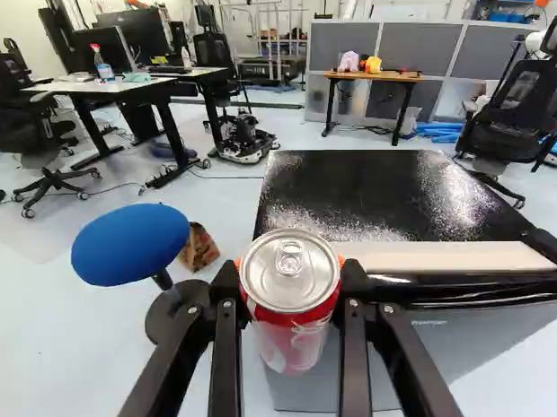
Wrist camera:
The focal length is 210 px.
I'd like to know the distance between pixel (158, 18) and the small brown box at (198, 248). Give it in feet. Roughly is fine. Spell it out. six feet
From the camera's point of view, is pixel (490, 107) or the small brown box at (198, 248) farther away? pixel (490, 107)
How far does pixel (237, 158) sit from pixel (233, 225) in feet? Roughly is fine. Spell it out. three feet
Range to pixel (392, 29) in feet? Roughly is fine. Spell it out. eight feet
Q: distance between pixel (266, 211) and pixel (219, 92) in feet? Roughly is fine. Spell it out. nine feet
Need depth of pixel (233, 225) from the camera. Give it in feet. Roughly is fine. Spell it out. five feet
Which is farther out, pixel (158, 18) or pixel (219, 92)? pixel (219, 92)
